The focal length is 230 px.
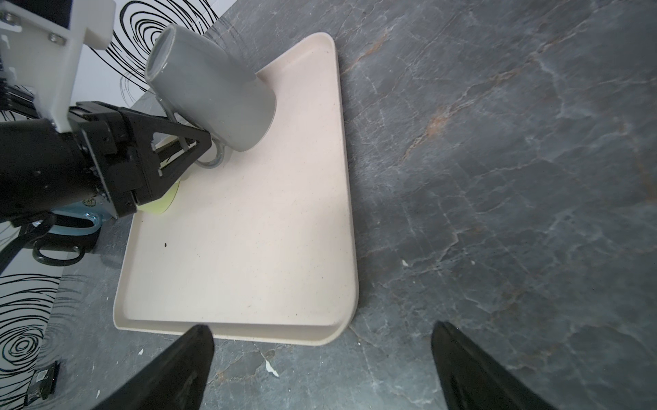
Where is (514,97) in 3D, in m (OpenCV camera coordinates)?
(0.118, -0.061, 0.140)

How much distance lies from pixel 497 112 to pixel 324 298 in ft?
0.533

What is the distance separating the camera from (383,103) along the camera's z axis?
0.189 metres

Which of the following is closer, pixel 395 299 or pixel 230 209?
pixel 395 299

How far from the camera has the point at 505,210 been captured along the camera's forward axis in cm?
12.9

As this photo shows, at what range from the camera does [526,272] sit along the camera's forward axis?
118 mm

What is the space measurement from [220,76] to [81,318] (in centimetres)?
51.2

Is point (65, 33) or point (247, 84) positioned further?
point (247, 84)

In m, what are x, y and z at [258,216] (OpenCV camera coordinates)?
(-0.064, 0.012, 0.232)

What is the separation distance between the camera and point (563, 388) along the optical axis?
0.102 m

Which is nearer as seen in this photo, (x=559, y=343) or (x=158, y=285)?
(x=559, y=343)

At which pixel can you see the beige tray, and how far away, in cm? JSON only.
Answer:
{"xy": [248, 231], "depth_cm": 23.5}

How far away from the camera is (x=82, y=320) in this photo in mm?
421

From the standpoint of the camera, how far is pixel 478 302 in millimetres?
125

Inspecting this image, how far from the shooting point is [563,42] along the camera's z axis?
0.134 m

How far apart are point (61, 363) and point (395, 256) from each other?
0.644m

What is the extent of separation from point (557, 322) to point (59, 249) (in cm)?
69.3

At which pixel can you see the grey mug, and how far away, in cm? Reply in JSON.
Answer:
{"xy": [213, 89], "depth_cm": 21.5}

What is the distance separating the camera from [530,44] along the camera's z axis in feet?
0.467
